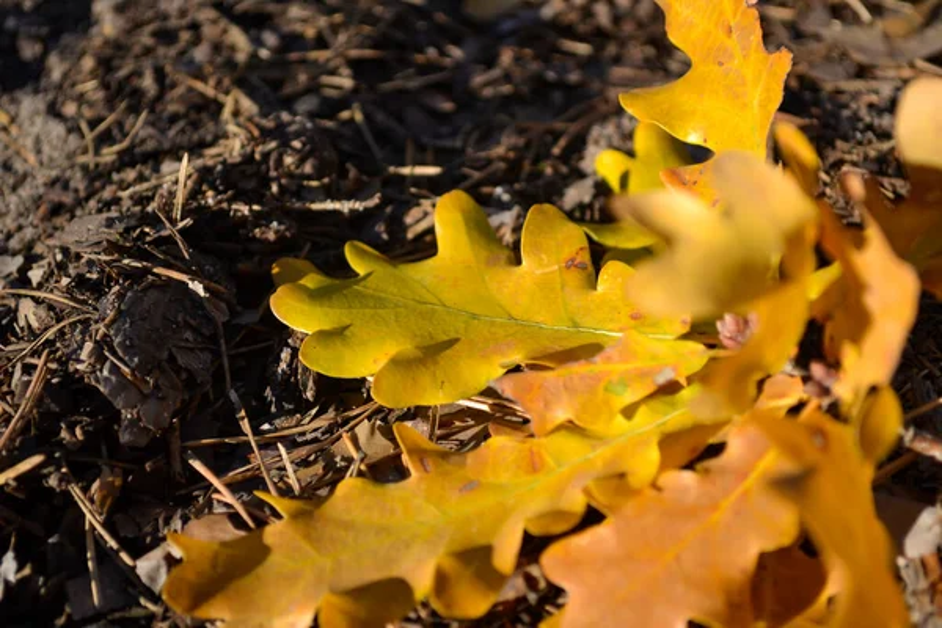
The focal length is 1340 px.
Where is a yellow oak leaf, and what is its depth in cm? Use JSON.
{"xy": [463, 308], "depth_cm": 30.3}
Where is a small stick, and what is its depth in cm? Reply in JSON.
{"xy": [251, 440], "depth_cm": 30.9}
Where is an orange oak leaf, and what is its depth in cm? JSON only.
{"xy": [602, 382], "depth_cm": 27.8}
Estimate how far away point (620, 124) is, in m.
0.40
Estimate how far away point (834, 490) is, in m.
0.24
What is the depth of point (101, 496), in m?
0.30
